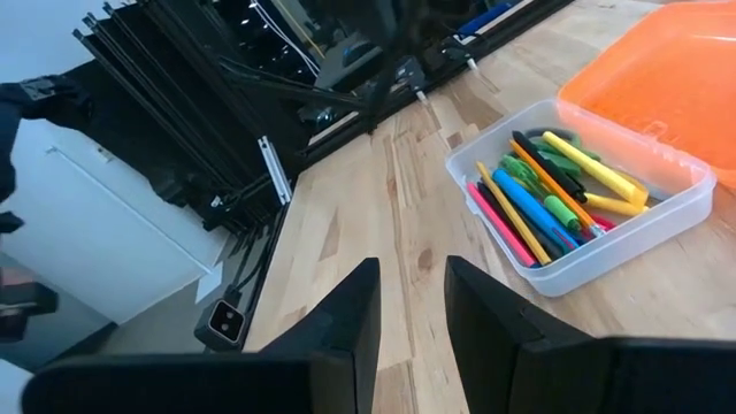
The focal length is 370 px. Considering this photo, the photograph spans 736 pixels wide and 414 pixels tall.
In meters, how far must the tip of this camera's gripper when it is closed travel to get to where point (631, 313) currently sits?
0.194

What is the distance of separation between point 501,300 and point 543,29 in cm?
68.6

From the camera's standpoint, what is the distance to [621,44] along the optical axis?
380mm

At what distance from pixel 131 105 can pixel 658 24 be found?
332.3 cm

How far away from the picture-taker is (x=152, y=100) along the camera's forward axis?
9.060 ft

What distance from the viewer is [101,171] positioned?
2.806 metres

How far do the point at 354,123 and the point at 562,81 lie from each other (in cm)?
42.6

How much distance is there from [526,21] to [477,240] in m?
0.519

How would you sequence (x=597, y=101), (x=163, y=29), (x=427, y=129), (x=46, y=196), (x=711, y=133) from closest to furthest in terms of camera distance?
(x=711, y=133) → (x=597, y=101) → (x=427, y=129) → (x=163, y=29) → (x=46, y=196)

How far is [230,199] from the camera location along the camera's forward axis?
90.3cm

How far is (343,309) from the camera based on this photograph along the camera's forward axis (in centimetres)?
7.2

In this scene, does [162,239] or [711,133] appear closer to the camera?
[711,133]

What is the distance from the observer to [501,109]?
507 mm

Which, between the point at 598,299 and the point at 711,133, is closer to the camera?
the point at 598,299

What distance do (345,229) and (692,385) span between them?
0.482 m

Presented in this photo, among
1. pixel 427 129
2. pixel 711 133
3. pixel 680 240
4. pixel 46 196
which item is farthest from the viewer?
pixel 46 196

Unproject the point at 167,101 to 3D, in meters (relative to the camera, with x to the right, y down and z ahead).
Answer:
(-1.560, -0.793, 2.767)

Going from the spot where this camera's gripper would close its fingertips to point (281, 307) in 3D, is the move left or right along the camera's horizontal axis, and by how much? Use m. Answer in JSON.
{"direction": "left", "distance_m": 0.128}

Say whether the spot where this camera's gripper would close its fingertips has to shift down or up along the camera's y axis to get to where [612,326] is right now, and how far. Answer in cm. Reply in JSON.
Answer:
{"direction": "down", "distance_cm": 5.5}

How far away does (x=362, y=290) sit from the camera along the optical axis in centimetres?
8.0

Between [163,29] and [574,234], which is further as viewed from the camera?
[163,29]

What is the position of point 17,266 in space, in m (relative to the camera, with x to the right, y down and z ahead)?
(-2.864, 0.466, 2.951)

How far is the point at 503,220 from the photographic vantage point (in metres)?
0.335

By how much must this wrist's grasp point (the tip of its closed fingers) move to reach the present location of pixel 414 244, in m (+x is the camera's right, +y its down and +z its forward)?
(0.031, 0.021, 0.292)

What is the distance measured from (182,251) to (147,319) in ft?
2.469

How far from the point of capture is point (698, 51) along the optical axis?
340mm

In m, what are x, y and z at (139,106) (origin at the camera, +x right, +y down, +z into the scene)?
(-1.811, -0.778, 2.832)
